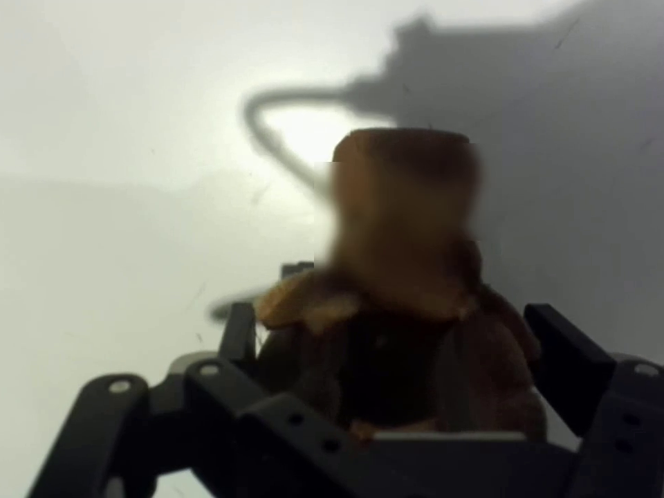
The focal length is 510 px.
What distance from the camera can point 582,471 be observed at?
0.261 ft

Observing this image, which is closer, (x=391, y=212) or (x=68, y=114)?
(x=391, y=212)

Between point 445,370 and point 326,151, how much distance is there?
0.306 feet

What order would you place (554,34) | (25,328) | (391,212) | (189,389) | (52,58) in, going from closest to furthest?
(189,389) < (391,212) < (554,34) < (52,58) < (25,328)

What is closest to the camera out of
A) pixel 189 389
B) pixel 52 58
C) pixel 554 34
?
pixel 189 389

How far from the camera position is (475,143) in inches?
7.31

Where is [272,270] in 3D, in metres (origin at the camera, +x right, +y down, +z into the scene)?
(-0.025, 0.009, 0.206)

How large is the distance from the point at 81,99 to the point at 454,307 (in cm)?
16.5

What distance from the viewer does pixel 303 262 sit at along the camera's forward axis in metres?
0.204

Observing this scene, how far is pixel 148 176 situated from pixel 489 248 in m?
0.137

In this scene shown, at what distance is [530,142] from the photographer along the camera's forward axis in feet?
0.602

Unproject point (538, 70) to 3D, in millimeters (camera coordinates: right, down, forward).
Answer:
(69, -60, 178)

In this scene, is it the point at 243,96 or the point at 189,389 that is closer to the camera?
the point at 189,389

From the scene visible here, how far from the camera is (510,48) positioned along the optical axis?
0.177 m

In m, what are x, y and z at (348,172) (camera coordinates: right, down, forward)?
(0.005, -0.025, 0.166)

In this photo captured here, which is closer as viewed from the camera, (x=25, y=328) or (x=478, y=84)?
(x=478, y=84)

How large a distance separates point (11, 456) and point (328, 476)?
24.5 cm

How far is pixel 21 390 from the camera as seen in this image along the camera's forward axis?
9.29 inches

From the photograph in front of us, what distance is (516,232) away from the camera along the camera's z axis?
0.628 feet

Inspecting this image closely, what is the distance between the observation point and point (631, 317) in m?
0.194

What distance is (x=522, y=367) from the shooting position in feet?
0.448

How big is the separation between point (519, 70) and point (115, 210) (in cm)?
16.4

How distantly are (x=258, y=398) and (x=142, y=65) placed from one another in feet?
0.483
